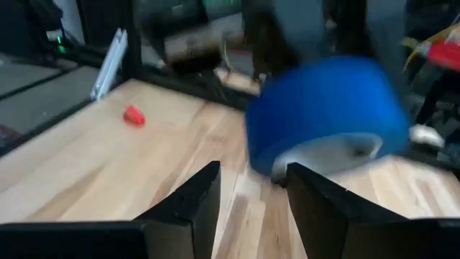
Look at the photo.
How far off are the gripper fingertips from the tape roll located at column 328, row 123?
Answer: about 1.5 in
